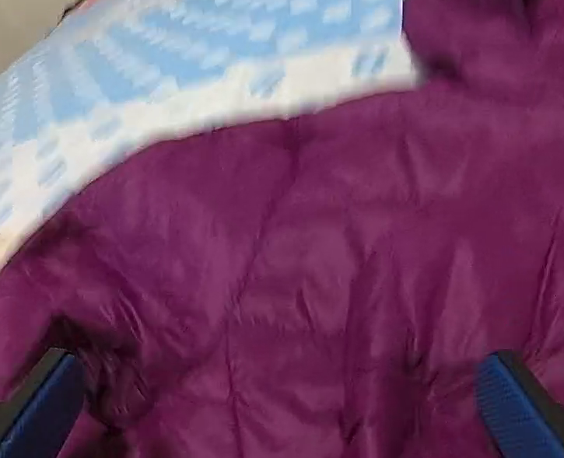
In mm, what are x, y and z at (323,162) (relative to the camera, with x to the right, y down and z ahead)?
(18, -29, 209)

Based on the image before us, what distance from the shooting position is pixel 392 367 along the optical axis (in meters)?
0.132

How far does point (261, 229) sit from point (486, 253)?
8.6cm

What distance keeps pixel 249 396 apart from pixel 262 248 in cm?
6.0

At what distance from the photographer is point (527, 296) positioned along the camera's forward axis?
0.131 metres

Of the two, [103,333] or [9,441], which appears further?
[103,333]

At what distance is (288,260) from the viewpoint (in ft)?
0.570

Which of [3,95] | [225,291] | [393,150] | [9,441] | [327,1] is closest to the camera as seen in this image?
[9,441]

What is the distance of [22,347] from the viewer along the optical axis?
0.572 feet

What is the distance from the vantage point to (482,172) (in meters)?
0.172

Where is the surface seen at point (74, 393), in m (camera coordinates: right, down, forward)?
(-0.048, 0.038, 0.099)

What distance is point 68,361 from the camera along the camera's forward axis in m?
0.098

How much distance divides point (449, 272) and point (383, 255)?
0.024 m

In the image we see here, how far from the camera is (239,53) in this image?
39.6cm

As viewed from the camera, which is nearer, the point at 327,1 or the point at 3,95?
the point at 327,1

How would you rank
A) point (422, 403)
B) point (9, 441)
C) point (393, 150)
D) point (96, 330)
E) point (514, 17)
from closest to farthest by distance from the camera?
point (9, 441) < point (422, 403) < point (96, 330) < point (393, 150) < point (514, 17)

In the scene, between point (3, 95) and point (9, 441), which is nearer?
point (9, 441)

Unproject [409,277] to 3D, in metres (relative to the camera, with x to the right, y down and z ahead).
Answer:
(0.042, 0.016, 0.152)

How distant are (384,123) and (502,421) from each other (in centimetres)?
15.3

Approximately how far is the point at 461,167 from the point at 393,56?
159mm

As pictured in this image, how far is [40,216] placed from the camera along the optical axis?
1.022 feet

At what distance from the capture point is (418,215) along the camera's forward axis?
169 mm

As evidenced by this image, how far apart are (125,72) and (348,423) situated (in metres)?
0.457
